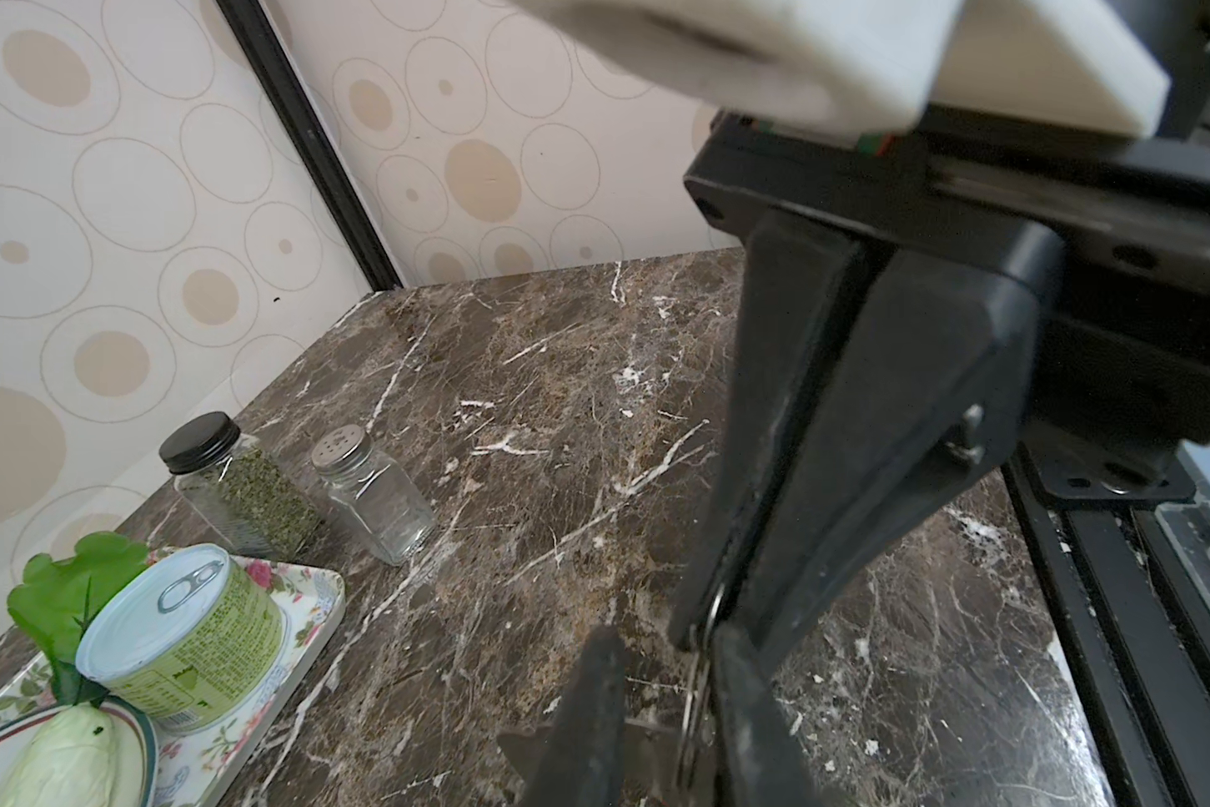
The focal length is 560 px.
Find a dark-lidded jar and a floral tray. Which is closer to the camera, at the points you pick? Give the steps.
Dark-lidded jar: pixel (234, 486), depth ≈ 37.3 cm
Floral tray: pixel (201, 760), depth ≈ 30.2 cm
Compare the depths: 30.2 < 37.3
Answer: floral tray
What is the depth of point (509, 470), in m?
0.430
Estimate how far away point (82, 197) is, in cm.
51.8
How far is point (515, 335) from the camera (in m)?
0.590
